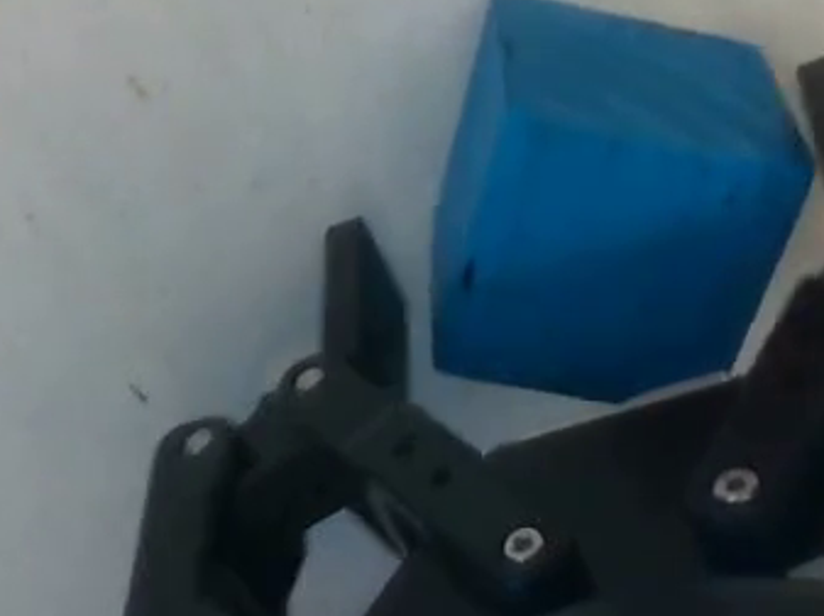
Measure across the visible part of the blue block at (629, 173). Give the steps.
True size ~ 6.5 cm
Edges: (581, 393), (661, 28)
Size in pixels = sqrt((661 - 581)**2 + (393 - 28)**2) = 374 px
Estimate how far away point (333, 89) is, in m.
0.270
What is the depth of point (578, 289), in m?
0.237
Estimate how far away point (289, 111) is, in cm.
27.3
